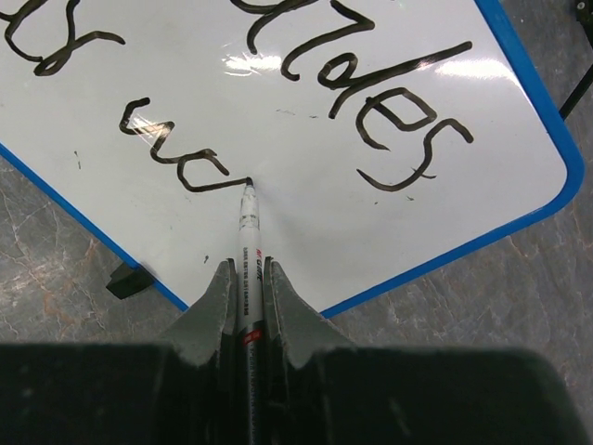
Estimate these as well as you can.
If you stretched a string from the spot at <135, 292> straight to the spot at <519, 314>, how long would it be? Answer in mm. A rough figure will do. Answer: 378
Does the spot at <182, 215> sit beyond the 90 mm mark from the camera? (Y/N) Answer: Y
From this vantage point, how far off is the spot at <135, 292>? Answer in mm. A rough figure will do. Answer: 229
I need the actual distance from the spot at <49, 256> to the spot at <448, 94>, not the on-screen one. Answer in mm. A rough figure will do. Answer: 230
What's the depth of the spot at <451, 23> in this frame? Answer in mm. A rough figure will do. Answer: 147
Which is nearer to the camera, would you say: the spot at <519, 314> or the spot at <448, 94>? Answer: spot at <448, 94>
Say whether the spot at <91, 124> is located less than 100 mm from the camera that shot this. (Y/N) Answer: N
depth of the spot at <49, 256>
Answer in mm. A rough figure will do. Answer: 230
